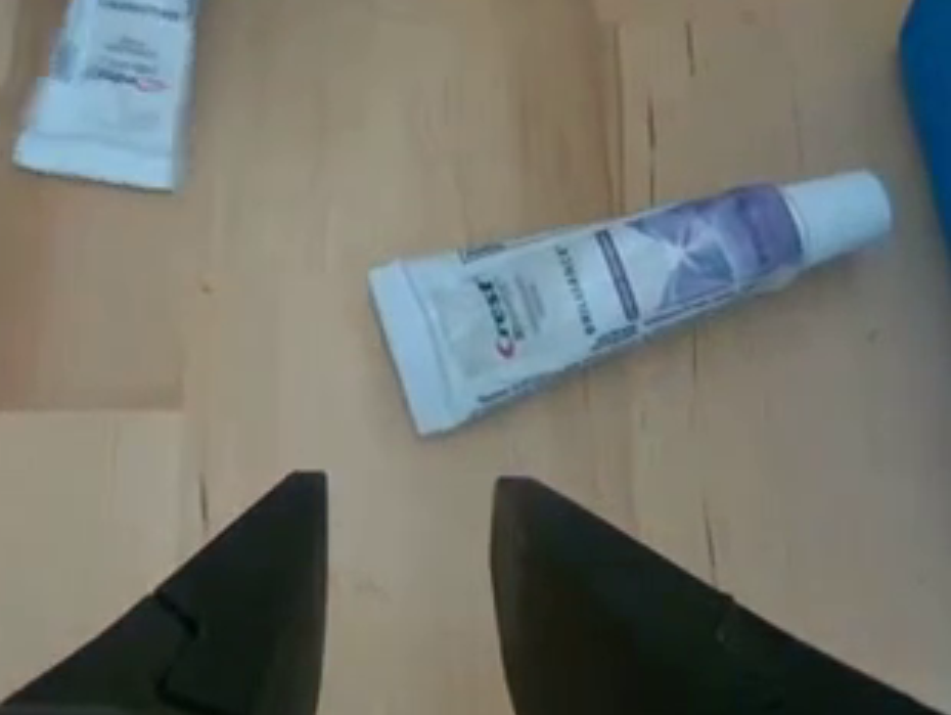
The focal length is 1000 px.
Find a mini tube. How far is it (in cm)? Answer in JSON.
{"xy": [504, 314], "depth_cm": 20.0}
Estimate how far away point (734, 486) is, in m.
0.199
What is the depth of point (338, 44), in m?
0.232
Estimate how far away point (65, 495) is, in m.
0.205
